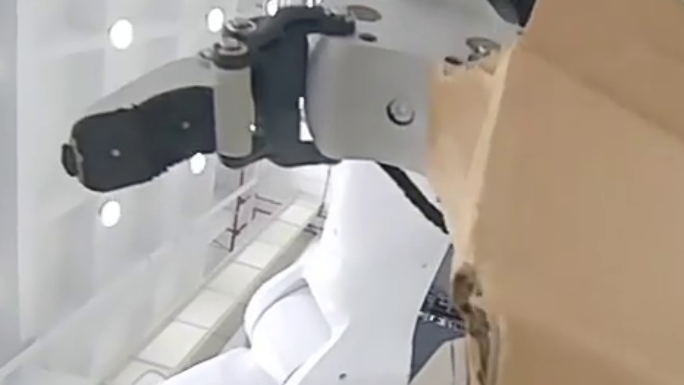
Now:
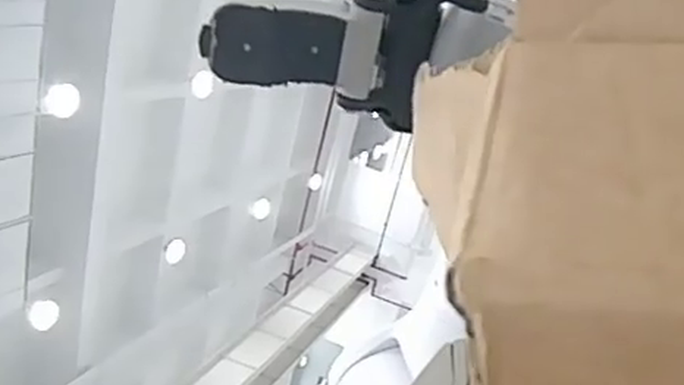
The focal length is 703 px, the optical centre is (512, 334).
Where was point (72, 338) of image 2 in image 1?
[12, 311]
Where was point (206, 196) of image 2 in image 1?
hidden
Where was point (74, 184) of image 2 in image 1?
out of view
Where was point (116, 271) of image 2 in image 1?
[51, 238]
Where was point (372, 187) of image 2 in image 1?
hidden
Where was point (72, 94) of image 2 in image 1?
out of view
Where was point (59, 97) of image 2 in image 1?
out of view
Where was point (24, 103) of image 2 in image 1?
out of view
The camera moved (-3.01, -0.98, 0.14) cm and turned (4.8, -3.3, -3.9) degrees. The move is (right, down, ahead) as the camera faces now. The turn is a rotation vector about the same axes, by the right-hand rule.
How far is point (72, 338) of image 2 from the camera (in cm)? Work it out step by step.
In image 1: (12, 311)
Lens distortion: too large to triangulate
Depth by eye: about 461.6 cm
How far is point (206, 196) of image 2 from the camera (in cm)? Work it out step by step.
In image 1: hidden, so can't triangulate
Depth by eye: about 548.6 cm
